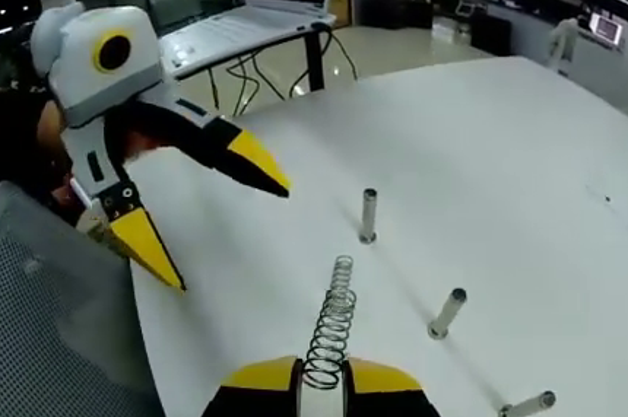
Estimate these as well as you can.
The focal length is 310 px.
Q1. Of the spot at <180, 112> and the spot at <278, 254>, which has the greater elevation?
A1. It's the spot at <180, 112>.

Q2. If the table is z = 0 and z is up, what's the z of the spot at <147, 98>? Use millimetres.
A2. It's 169mm up.

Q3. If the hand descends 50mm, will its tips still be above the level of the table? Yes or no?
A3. Yes

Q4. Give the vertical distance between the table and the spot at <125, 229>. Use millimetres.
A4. Its height is 132mm.

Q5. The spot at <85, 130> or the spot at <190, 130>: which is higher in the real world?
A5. The spot at <85, 130> is higher.

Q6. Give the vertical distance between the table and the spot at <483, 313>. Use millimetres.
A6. It's 0mm up.

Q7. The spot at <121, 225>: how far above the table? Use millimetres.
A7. Its height is 134mm.

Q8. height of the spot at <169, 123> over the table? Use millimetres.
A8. It's 149mm up.

